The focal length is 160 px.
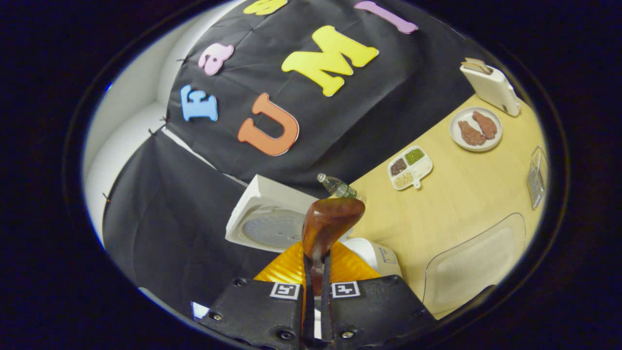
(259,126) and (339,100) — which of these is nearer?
(339,100)

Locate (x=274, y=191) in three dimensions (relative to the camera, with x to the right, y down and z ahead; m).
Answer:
(-0.050, 0.019, 0.202)

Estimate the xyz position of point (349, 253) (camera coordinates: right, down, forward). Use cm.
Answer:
(2.9, 6.7, 10.9)

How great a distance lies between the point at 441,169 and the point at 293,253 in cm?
48.5

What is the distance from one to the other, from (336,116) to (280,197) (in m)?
0.571

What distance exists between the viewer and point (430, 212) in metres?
0.325

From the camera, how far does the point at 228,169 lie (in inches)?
32.13

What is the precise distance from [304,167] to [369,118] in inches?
16.82

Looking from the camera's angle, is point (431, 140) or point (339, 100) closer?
point (431, 140)

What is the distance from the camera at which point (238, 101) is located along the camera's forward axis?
2.076 ft

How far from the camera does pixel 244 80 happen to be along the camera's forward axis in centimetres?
57.6

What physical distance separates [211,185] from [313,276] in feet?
3.087

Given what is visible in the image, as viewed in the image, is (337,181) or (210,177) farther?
(210,177)

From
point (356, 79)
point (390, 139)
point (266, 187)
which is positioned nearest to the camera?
point (266, 187)

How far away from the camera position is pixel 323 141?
2.366ft

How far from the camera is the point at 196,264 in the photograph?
25.22 inches

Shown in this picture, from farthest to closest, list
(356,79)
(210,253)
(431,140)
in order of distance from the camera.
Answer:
(210,253) → (356,79) → (431,140)

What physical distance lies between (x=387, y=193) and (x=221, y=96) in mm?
921

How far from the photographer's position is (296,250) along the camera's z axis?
0.116 meters

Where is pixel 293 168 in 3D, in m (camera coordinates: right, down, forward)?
(-0.096, -0.059, 0.821)

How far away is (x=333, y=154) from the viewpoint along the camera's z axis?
75.6 centimetres

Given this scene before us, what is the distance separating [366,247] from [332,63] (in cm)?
72.9

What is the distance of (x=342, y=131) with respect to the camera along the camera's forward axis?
67.2cm
